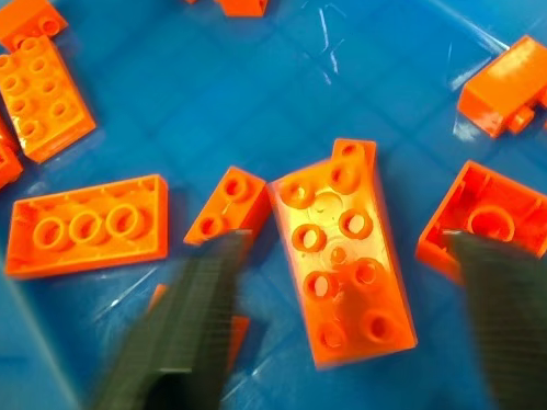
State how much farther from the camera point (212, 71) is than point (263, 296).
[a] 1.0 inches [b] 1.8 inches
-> [b]
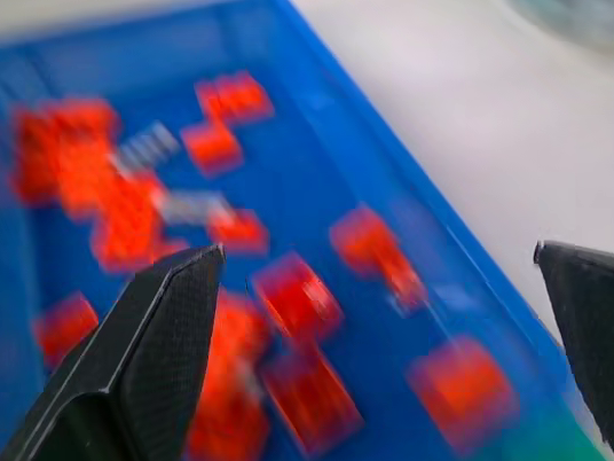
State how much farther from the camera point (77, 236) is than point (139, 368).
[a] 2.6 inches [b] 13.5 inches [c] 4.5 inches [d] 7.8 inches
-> [d]
